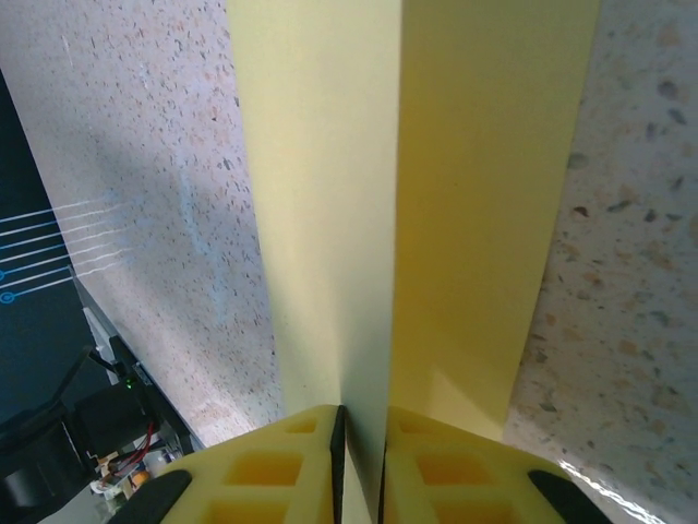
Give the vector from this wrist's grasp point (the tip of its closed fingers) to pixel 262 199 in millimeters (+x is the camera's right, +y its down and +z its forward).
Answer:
(-30, -57, 47)

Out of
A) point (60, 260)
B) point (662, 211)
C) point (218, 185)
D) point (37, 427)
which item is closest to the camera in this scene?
point (662, 211)

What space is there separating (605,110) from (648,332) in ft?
0.118

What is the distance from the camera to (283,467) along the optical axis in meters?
0.068

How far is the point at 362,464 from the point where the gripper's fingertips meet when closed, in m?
0.008

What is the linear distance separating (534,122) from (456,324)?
1.53 inches

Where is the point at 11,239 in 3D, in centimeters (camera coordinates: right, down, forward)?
(-47.2, -3.7, 58.8)

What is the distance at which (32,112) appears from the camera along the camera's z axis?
0.436 m

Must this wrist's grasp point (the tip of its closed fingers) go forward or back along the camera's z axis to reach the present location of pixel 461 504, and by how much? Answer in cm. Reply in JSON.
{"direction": "back", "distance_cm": 3.6}

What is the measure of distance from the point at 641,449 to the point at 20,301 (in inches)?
30.21

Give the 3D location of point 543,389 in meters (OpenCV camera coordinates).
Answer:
(0.040, 0.025, 0.088)

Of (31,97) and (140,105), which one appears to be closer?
(140,105)

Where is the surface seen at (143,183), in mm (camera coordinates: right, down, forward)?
(-116, -46, 239)

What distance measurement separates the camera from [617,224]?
0.219ft

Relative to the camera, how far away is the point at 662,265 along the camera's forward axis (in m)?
0.064

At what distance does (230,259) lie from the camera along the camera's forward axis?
18.3 cm

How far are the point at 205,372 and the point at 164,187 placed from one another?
125 mm

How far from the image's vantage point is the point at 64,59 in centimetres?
27.4

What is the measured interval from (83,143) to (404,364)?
0.328 meters

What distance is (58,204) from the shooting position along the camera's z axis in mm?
517

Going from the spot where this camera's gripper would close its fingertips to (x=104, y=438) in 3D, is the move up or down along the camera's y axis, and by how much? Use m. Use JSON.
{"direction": "down", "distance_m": 0.130}

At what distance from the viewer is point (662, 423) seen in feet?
0.236

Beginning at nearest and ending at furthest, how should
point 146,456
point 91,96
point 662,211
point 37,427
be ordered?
point 662,211, point 91,96, point 37,427, point 146,456

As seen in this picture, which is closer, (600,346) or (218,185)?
(600,346)

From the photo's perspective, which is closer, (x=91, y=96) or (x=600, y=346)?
(x=600, y=346)

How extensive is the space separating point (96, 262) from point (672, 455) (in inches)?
19.49

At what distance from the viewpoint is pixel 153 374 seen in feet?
1.402
